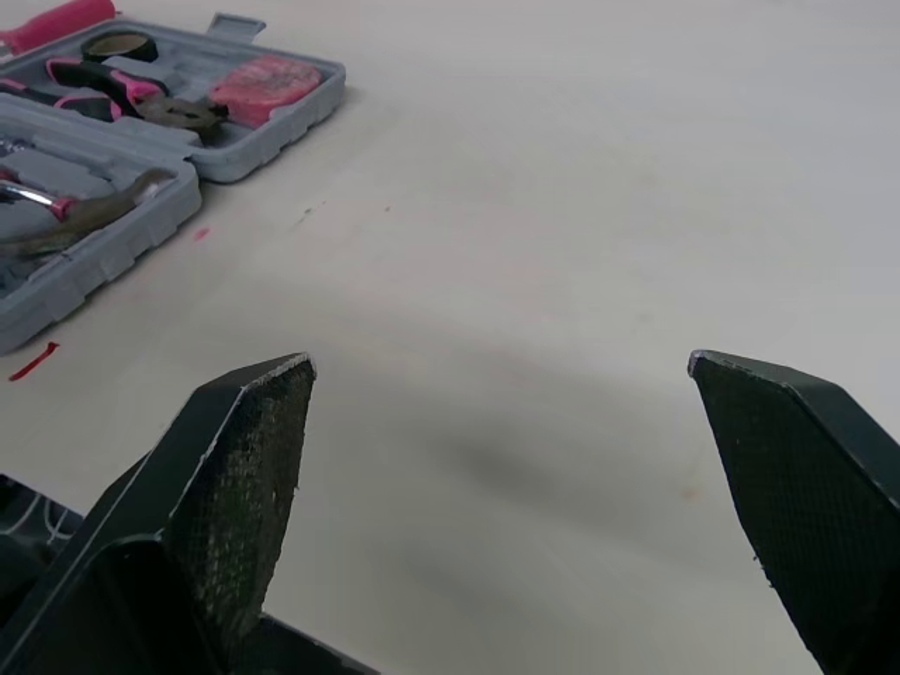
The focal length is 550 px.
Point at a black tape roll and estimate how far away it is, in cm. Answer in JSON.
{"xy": [135, 45], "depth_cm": 35.4}
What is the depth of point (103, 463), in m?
0.175
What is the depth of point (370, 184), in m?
0.277
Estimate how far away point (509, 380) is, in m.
0.194
